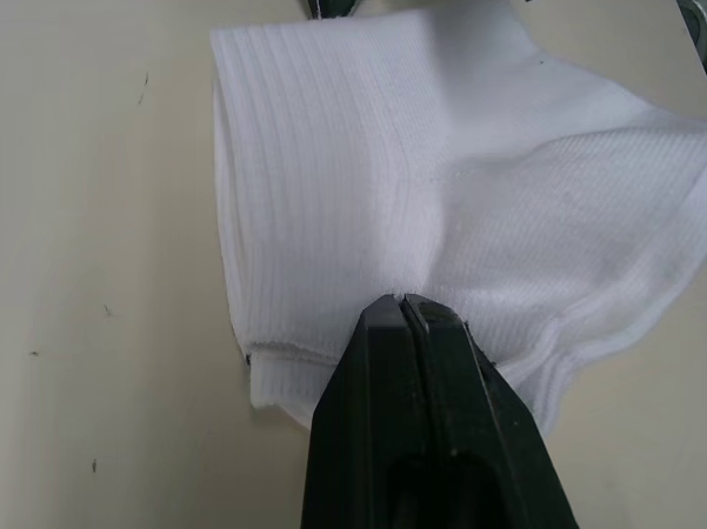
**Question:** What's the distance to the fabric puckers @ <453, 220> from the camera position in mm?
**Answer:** 100 mm

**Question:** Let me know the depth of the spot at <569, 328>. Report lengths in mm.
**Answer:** 94 mm

